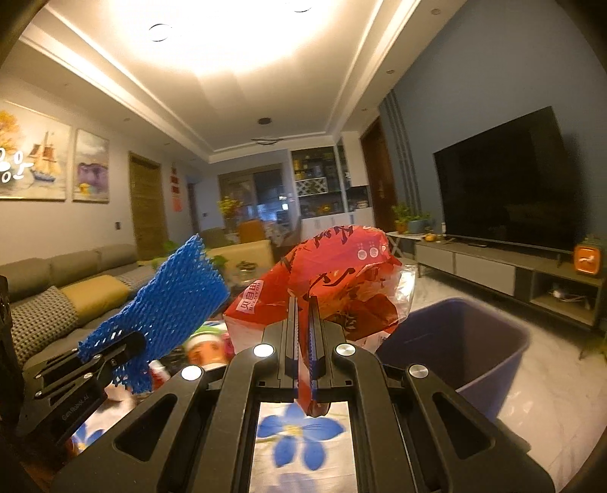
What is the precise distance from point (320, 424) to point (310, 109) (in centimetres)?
411.3

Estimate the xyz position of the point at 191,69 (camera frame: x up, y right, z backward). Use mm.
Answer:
(1976, -1236, -1799)

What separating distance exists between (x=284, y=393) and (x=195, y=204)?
5415mm

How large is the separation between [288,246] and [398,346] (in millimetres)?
3397

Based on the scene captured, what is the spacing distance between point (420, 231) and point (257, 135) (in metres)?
3.521

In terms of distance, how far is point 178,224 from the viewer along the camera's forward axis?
3.757 m

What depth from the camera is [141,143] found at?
8.366 ft

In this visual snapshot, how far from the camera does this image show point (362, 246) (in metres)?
0.146

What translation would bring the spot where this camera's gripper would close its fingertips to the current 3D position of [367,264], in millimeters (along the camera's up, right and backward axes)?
(27, 37, -10)

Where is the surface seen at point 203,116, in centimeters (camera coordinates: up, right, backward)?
(203.2, -153.1, -296.2)

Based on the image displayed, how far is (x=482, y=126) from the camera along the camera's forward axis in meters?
1.252

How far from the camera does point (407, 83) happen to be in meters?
2.093

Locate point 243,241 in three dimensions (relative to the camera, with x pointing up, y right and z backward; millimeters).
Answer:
(107, -834, -3188)

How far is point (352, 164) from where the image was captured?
435.8 cm

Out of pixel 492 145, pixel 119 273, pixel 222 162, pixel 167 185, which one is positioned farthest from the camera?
pixel 222 162

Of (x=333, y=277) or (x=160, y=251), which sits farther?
(x=160, y=251)

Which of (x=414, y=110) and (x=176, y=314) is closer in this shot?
(x=176, y=314)

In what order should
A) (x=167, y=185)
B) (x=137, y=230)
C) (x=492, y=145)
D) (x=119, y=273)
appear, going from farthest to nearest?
1. (x=167, y=185)
2. (x=137, y=230)
3. (x=119, y=273)
4. (x=492, y=145)

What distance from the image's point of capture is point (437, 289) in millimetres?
1818

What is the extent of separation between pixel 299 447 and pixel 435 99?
2646mm

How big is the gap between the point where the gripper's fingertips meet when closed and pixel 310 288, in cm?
1.5

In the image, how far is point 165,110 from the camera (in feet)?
7.691

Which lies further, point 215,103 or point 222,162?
point 222,162

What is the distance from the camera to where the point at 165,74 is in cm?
170.1

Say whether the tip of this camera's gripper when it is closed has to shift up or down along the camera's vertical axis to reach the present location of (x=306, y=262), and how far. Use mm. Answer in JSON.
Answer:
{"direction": "up", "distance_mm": 29}

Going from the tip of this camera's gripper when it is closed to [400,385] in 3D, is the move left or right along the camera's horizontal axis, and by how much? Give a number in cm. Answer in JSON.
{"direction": "right", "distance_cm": 3.3}

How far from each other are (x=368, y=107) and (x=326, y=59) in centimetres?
128.2
